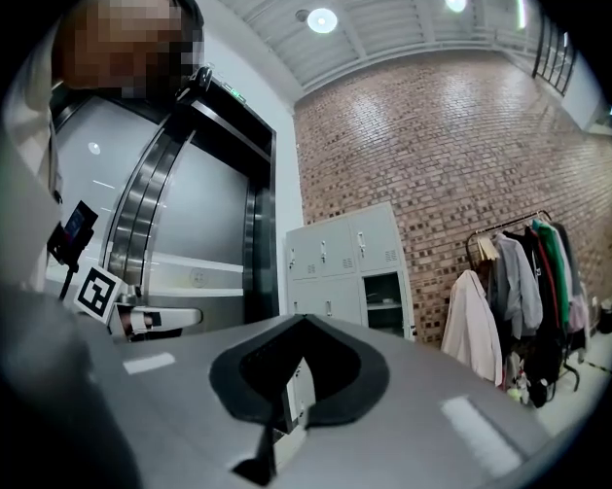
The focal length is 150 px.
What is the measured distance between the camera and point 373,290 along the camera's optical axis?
882 mm

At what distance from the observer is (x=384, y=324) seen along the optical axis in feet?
2.628

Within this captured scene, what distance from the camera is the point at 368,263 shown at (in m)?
0.903

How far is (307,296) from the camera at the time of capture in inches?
42.56

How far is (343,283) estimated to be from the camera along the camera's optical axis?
3.172 ft

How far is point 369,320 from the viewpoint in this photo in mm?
852

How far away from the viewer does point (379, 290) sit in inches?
33.91

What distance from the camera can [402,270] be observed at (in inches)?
30.61

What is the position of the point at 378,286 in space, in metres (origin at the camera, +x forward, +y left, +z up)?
(0.868, -0.468, -0.271)

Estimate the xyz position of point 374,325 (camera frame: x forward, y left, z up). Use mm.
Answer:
(826, -435, -521)

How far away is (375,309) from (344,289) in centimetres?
23.7
